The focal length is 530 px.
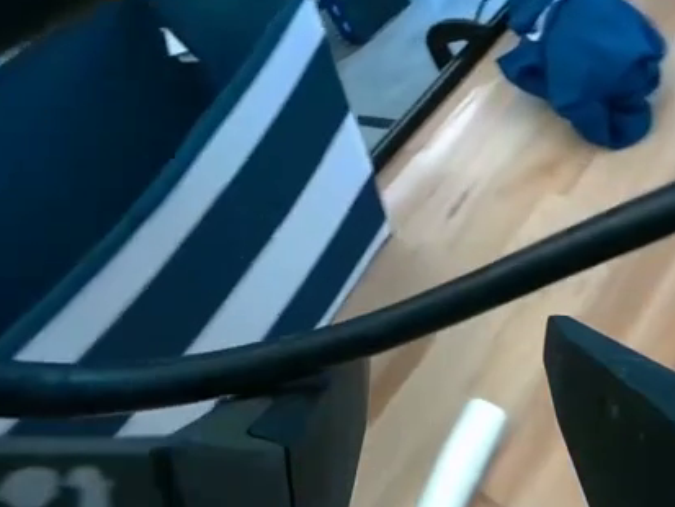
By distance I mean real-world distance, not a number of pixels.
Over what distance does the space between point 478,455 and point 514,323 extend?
0.348 ft

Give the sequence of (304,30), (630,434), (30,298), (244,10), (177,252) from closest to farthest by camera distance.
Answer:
1. (630,434)
2. (177,252)
3. (304,30)
4. (244,10)
5. (30,298)

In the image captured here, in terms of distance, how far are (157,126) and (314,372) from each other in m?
0.53

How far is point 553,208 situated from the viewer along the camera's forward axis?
43.2 cm

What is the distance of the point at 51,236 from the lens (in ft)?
1.71

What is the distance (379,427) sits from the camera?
1.298 ft

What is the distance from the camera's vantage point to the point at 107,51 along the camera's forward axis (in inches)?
20.41

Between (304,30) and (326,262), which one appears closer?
(304,30)

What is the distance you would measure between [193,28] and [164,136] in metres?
0.12

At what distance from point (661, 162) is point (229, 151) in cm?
33.2

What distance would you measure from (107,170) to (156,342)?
288 millimetres

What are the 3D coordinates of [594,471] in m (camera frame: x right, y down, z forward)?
(0.041, 0.035, 0.080)

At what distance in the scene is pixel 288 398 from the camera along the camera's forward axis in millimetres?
72

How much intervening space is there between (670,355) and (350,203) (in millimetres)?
268

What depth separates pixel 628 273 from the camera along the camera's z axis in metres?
0.35

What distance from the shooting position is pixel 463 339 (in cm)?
40.1

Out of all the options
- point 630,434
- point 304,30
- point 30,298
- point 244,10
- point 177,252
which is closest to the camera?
point 630,434

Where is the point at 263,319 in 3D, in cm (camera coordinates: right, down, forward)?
(-5.0, 4.7, 38.8)

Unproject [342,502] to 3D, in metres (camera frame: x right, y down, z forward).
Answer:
(0.001, 0.039, 0.083)

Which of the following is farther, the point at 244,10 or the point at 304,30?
the point at 244,10

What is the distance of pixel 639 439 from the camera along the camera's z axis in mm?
66

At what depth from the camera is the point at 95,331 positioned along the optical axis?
274mm

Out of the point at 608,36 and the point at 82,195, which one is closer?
the point at 608,36
